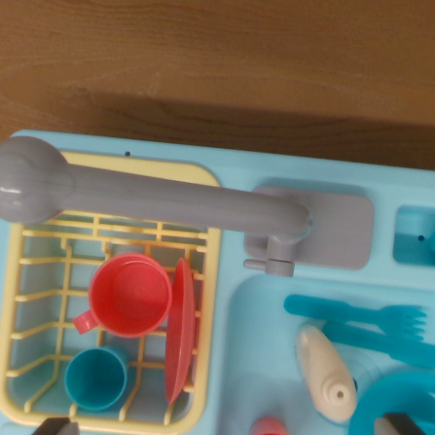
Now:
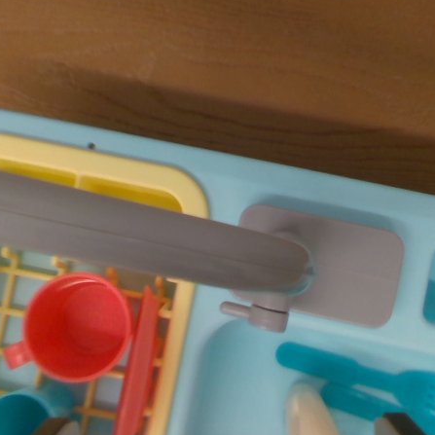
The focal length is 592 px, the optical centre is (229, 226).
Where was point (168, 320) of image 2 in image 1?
[202, 281]
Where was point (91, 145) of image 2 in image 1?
[127, 153]
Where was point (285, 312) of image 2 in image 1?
[291, 262]
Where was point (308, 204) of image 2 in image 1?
[300, 182]
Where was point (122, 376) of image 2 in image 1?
[165, 333]
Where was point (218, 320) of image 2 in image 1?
[239, 278]
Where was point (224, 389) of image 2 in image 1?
[246, 336]
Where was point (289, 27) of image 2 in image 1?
[267, 42]
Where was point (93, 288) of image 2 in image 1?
[135, 267]
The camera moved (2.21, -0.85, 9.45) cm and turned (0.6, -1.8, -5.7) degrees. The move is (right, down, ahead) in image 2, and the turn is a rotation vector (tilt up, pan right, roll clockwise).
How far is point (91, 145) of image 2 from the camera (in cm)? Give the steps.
Match in image 1: (127, 153)
Lens distortion: small
Corrected for the turn = (127, 153) rotated by (-0.6, 1.8, 5.7) degrees = (154, 151)
Shift in x = 154 - 91 = 63 px
Pixels from centre = 154 - 229 = -75 px
Depth = (focal length · move right - pixels from centre · move ahead) / shift = (592 · 2.21 - (-75) · 9.45) / 63 = (1308.32 - (-708.75)) / 63 = 2017.07 / 63 = 32.0 cm
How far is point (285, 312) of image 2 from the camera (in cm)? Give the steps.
Match in image 1: (291, 262)
Lens distortion: small
Corrected for the turn = (291, 262) rotated by (-0.6, 1.8, 5.7) degrees = (306, 275)
Shift in y = 275 - 312 = -37 px
Pixels from centre = 275 - 226 = 49 px
Depth = (focal length · move down - pixels from centre · move ahead) / shift = (592 · (-0.85) - 49 · 9.45) / (-37) = (-503.2 - 463.05) / (-37) = -966.25 / (-37) = 26.1 cm
